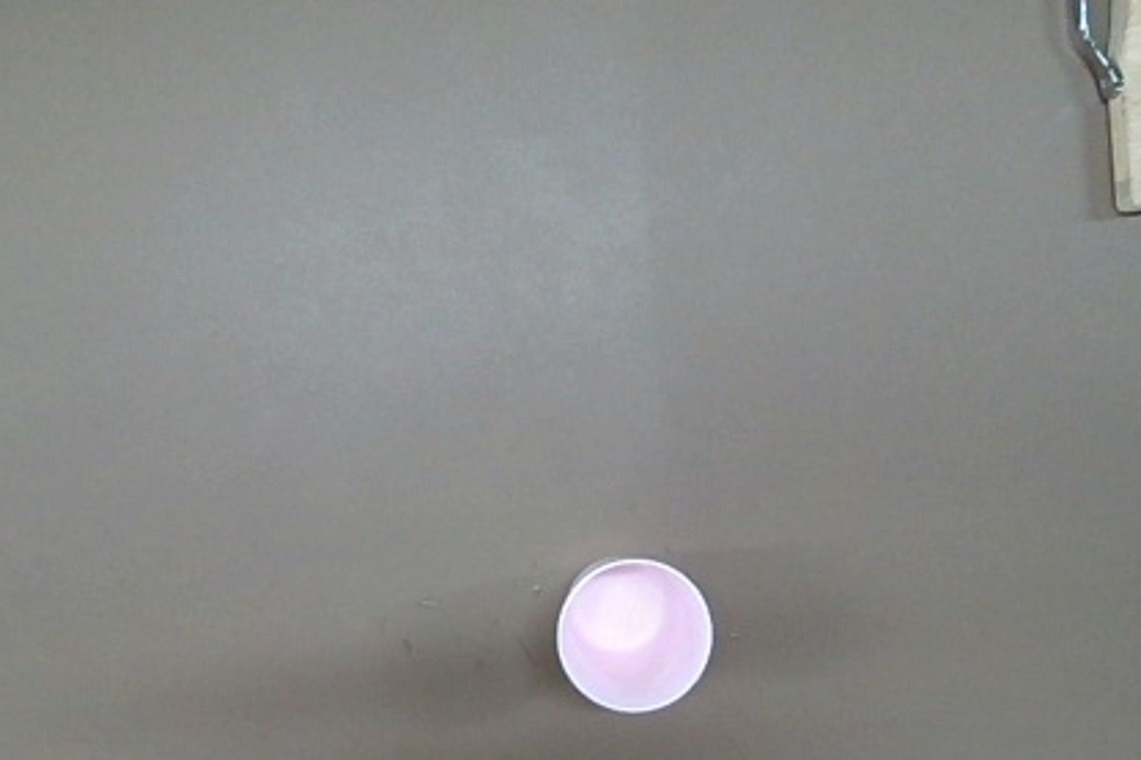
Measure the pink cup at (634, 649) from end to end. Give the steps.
True span ≈ 8.2 cm
Endpoints: (634, 558), (634, 711)
Span in pixels = 711 - 558 = 153 px
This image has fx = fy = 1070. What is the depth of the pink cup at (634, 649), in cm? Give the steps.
Distance = focal length · true span / span in pixels = 1070 · 8.2 / 153 = 57.3 cm
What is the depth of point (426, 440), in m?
0.59
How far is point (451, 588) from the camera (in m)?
0.60
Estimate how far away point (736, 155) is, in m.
0.57
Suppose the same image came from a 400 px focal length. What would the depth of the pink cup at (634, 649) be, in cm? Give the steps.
Distance = focal length · true span / span in pixels = 400 · 8.2 / 153 = 21.4 cm
